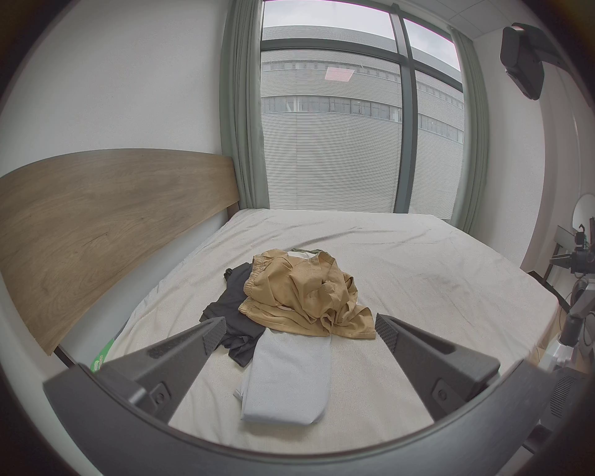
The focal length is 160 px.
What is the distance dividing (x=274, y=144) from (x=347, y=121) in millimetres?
719

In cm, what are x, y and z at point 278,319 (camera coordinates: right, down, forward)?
(-4.6, 18.5, 34.4)

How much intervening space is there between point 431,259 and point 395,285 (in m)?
0.331

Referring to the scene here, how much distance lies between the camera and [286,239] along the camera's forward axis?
0.821 metres

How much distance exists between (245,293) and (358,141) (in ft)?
5.163

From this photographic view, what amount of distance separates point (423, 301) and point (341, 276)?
12.28 inches

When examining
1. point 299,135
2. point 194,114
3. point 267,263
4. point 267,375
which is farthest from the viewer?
point 299,135

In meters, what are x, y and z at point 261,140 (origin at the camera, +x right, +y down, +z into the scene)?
(-0.299, -0.795, 1.168)

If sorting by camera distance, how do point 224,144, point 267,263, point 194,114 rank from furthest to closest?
1. point 224,144
2. point 194,114
3. point 267,263

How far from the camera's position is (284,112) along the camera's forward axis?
4.014ft

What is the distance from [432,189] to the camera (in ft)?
4.513

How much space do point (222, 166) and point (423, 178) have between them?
1.874m

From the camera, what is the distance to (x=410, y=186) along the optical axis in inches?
52.82

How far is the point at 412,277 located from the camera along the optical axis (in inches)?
20.70

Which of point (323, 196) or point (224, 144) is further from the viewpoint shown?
point (323, 196)

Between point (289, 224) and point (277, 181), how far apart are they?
1.995 feet

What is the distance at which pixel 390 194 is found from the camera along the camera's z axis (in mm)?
1523

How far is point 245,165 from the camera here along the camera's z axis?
1236 mm

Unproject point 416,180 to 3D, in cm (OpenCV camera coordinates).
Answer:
(120.3, -59.3, 135.0)

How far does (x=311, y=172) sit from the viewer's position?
1424 millimetres

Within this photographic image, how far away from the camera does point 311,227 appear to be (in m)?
0.979

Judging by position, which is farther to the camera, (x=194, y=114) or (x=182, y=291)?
(x=194, y=114)

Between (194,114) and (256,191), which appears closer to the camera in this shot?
(194,114)
